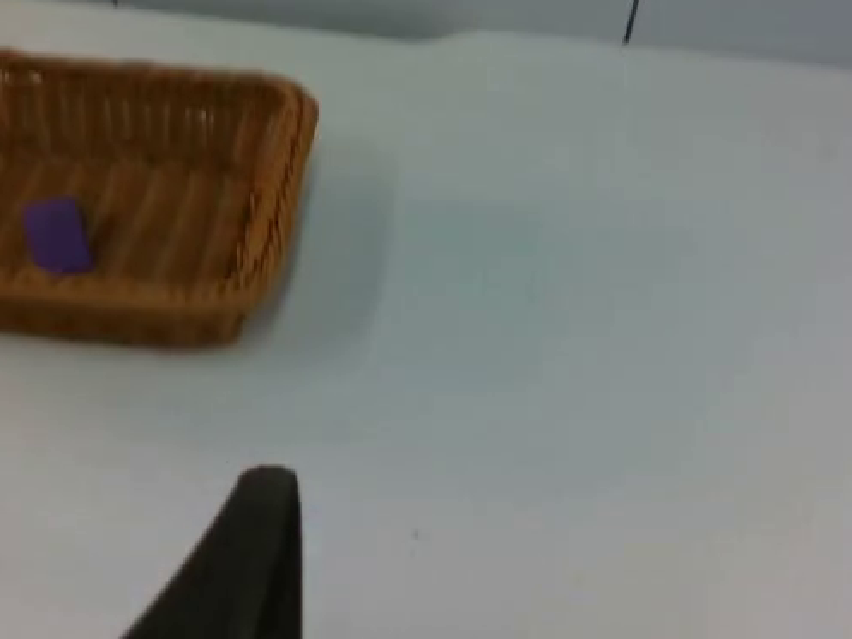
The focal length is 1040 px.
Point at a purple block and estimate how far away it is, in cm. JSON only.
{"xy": [55, 233], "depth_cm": 56.5}
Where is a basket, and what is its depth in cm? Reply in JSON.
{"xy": [266, 211], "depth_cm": 54.0}
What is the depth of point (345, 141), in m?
0.68
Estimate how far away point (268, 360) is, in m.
0.53
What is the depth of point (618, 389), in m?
0.53
